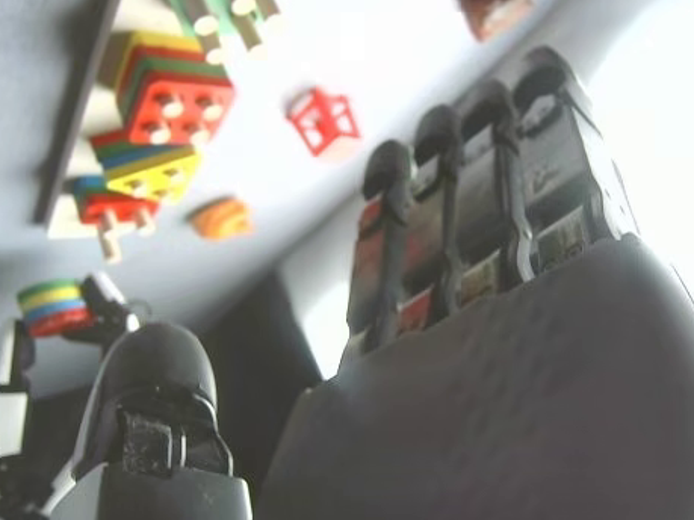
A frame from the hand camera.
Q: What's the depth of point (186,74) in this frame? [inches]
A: 7.7 inches
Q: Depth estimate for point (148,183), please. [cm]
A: 25.6 centimetres
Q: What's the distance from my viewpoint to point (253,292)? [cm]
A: 74.2 centimetres
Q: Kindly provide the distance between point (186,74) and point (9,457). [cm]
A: 36.5 centimetres
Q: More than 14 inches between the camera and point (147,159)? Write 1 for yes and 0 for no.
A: 0
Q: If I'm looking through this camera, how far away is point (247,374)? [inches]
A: 31.7 inches
